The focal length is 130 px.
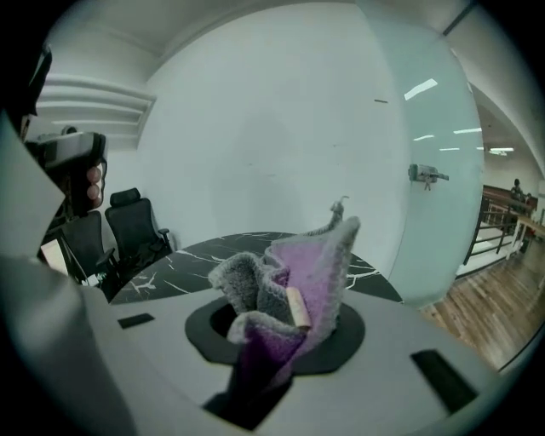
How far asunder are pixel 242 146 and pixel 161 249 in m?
1.218

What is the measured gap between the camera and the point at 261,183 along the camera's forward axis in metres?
0.768

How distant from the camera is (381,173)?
1.844 ft

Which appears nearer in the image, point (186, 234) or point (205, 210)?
point (205, 210)

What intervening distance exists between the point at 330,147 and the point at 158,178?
5.084 feet

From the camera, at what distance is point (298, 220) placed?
0.758 metres

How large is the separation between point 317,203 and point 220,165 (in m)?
0.674

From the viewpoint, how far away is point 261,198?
0.790m

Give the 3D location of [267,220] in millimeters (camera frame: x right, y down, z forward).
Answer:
(-47, 24, 807)

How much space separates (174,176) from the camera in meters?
0.948

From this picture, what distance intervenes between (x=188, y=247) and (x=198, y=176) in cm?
59.8

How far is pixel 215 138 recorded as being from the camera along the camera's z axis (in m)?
0.765

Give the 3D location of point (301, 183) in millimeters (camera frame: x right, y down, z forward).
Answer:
(145, -185, 705)

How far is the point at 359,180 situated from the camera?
0.611 meters

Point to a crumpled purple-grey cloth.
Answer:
(298, 282)

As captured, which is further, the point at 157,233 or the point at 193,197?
the point at 157,233

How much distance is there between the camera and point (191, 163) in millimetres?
866

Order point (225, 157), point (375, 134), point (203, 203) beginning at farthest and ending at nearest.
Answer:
point (203, 203) > point (225, 157) > point (375, 134)
